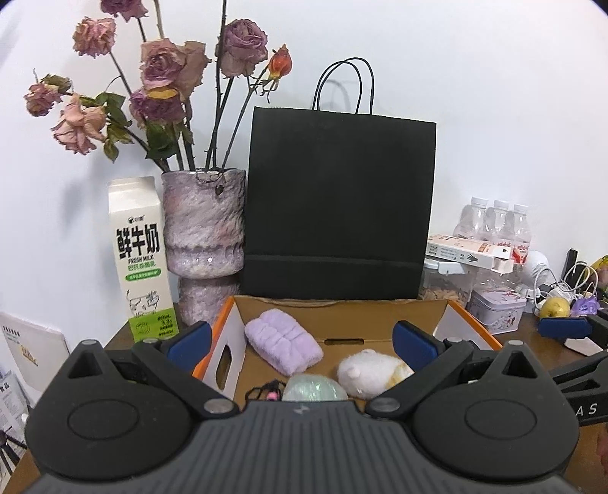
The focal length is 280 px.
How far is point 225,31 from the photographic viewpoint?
22.9cm

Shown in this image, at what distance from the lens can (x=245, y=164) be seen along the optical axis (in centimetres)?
46.1

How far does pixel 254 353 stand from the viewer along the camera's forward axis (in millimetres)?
367

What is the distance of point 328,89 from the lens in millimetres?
423

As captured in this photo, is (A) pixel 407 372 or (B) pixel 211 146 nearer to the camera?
(A) pixel 407 372

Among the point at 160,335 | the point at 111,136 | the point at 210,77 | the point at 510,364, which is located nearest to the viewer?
the point at 510,364

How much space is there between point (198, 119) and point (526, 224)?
673mm

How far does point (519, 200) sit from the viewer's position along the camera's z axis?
477 millimetres

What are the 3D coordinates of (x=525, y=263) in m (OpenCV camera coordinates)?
(0.484, 0.023, 0.475)

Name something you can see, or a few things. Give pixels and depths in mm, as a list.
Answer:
- rolled purple towel [283, 346]: 321 mm
- milk carton [139, 258]: 331 mm
- black paper bag [338, 205]: 368 mm
- open cardboard box [231, 334]: 334 mm

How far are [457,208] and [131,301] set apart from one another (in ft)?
1.887

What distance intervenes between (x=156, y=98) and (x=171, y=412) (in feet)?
0.947

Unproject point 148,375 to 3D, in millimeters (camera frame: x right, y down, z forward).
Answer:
(-50, 39, 75)

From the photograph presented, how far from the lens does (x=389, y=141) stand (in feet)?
1.125

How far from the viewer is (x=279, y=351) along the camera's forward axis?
317 millimetres

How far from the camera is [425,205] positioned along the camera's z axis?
0.359m

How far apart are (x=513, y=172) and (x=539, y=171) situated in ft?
0.313

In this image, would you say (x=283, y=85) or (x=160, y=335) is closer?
(x=160, y=335)
